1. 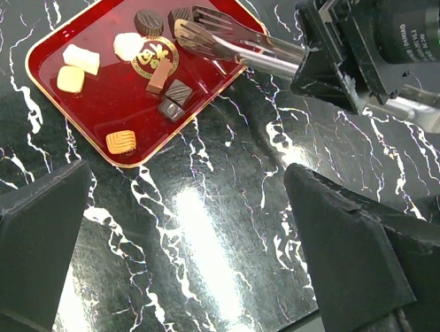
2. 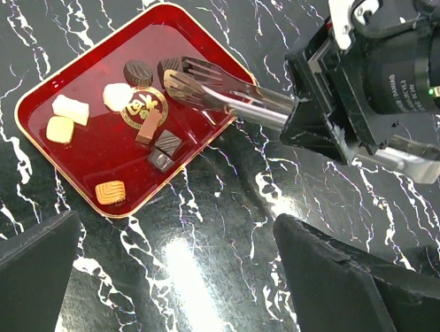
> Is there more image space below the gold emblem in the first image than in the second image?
Yes
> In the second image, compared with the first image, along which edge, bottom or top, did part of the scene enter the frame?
Top
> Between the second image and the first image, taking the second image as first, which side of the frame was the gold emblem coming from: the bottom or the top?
The bottom
